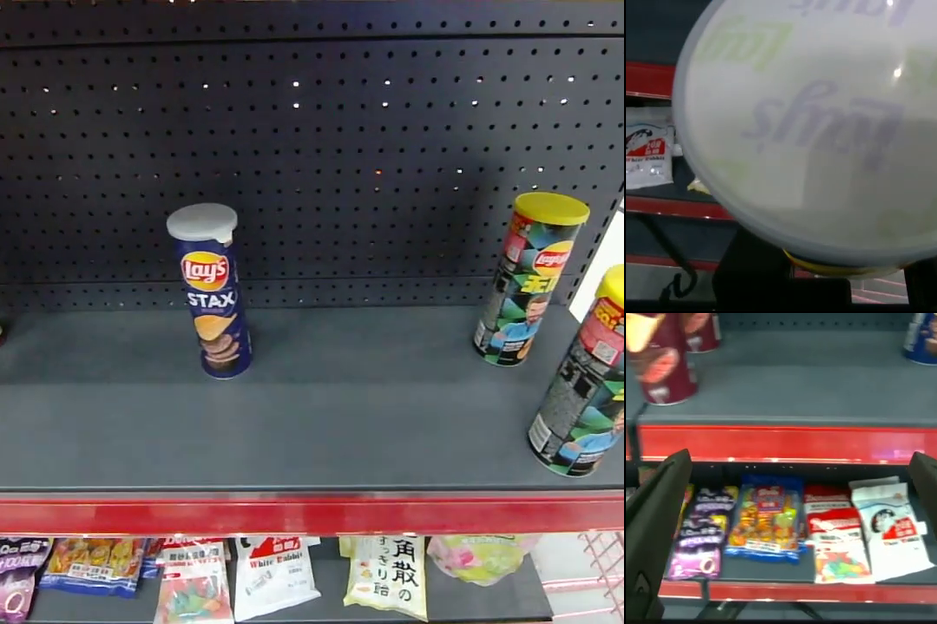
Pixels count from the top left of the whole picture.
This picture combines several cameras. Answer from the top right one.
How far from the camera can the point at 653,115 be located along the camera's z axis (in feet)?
2.590

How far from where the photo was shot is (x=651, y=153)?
0.746m

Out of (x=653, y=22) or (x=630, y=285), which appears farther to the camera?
(x=630, y=285)

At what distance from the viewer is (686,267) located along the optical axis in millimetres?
1037

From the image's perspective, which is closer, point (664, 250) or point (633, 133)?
point (633, 133)

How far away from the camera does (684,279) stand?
3.553 ft

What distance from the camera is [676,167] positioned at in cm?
76.5

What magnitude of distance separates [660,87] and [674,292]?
3.109ft

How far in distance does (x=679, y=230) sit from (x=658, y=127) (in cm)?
47.1

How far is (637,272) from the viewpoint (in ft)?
3.669

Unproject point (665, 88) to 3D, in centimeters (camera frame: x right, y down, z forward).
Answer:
(-13.9, -8.1, 36.5)

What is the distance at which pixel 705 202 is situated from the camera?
71.5cm

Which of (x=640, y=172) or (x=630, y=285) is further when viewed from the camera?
(x=630, y=285)

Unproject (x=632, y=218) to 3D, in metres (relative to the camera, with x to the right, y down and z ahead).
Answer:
(-0.540, 0.234, 1.120)

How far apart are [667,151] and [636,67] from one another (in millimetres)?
419

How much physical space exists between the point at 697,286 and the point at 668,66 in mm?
961

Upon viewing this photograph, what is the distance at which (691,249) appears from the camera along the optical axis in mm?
1057
